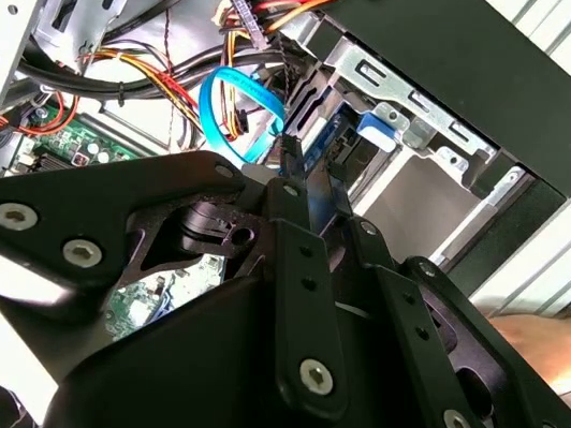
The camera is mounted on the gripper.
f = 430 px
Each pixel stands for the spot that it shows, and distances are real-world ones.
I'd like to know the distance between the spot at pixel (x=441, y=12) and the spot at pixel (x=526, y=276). 14.2 inches
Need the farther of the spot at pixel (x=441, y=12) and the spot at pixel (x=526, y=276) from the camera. the spot at pixel (x=526, y=276)
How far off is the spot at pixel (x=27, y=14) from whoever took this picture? 5.9 inches
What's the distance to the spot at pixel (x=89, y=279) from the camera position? 2.5 inches
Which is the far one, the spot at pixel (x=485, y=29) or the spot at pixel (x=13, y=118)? the spot at pixel (x=13, y=118)
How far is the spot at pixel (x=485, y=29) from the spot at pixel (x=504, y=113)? 1.3 inches
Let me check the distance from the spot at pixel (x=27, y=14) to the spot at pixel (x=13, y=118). 5.8 inches
